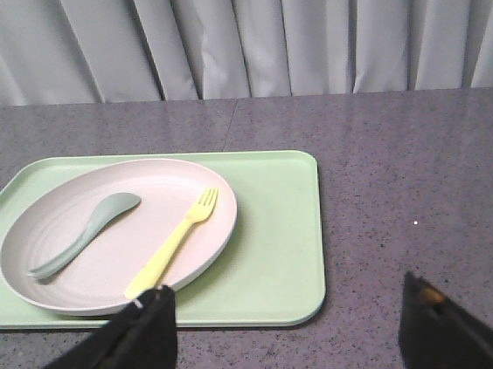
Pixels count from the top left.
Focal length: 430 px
Query: Give the along-axis distance from the fingertip plane to the tray at (265, 282). Reply in plain English.
Result: Close to 24.0 centimeters.
Query: What side-to-side motion aligns the claw with the grey-green spoon at (117, 203)? Reply in plain English.
Result: Approximately 17.9 centimeters to the left.
Query: Operator question: is the tray at (265, 282) to the gripper's left in this view? Reply YES or NO.
Result: YES
